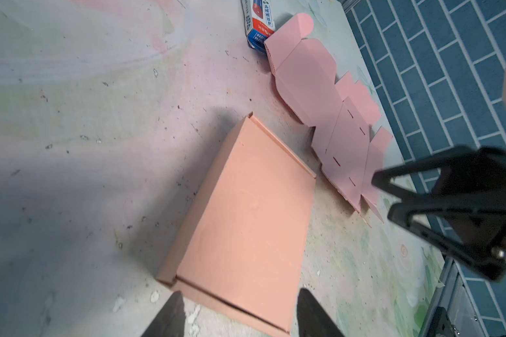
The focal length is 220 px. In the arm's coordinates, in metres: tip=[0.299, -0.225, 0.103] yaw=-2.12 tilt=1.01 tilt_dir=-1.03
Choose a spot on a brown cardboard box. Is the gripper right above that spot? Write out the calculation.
Brown cardboard box: at (233, 259)
Going straight down, the gripper lands at: (163, 287)
Offset right in the picture ≈ 0.035 m
Offset up in the picture ≈ 0.017 m
Picture right, in the arm's axes = (cos(yaw), sin(yaw)) = (cos(-2.12), sin(-2.12)) = (-0.522, -0.853)
Picture up, in the arm's axes = (-sin(yaw), cos(yaw)) = (0.853, -0.522)
Move = offset right × picture right + offset up × picture up = 0.035 × (-0.522, -0.853) + 0.017 × (0.853, -0.522) = (-0.004, -0.039) m
New position = tip + move = (0.299, -0.225) + (-0.004, -0.039) = (0.295, -0.264) m
Length of the move = √((-0.004)² + (-0.039)²) = 0.039 m
Lined up (within 0.02 m)? 0.039 ≥ 0.02, so no
